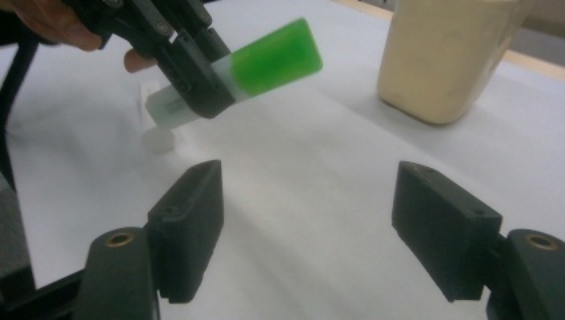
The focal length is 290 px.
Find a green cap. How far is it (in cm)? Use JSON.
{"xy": [279, 59], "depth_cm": 13.5}
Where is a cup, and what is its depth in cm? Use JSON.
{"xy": [449, 35], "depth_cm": 21.4}
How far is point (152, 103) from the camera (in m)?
0.177
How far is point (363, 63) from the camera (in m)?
0.358
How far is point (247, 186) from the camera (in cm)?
22.2
